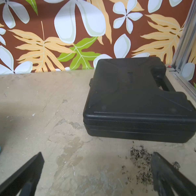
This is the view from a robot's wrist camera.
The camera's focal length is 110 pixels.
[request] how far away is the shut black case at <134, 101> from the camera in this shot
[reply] Roughly 19.8 cm.
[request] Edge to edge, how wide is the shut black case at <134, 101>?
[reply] roughly 18.4 cm
